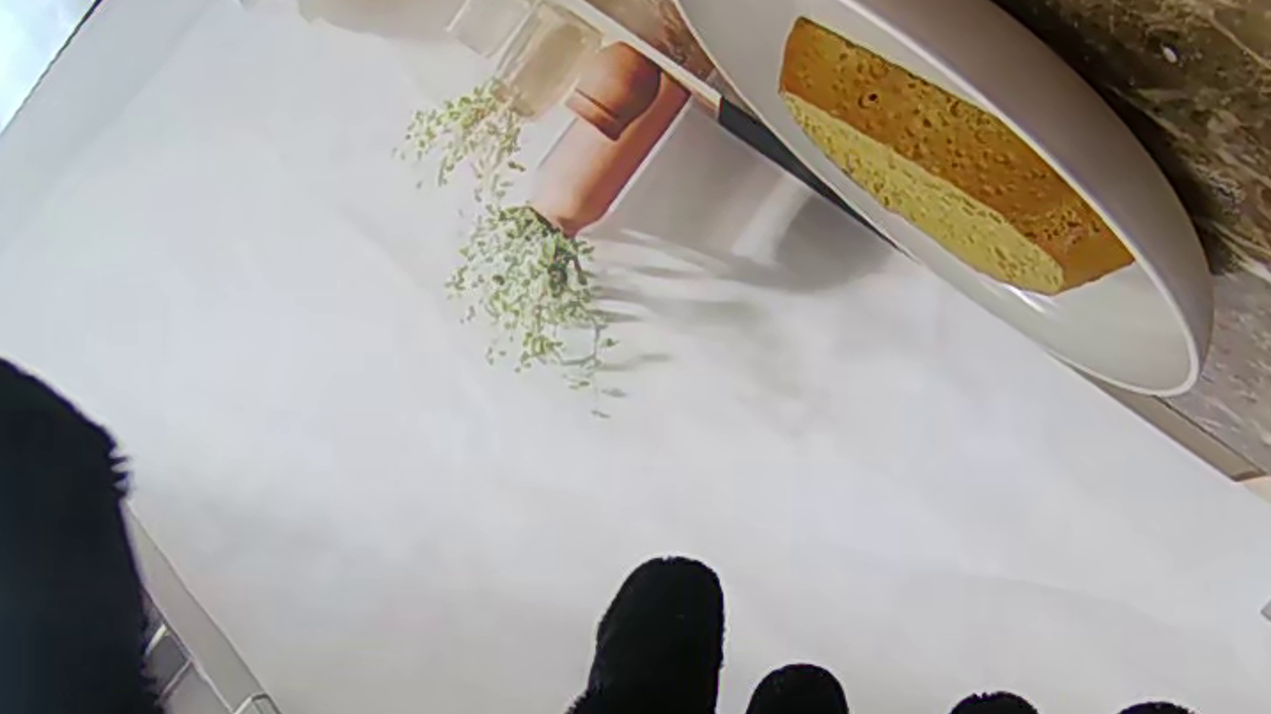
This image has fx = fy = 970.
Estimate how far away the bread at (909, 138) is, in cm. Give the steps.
Real size ~ 15.5 cm
Edge pixels: (784, 50), (1102, 276)
Size in the image = sqrt((1102 - 784)**2 + (276 - 50)**2) = 390 px
Distance = focal length * real size / size in the image = 970 * 15.5 / 390 = 38.6 cm
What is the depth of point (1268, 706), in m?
0.607
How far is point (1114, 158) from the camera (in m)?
0.269
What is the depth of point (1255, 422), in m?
0.474
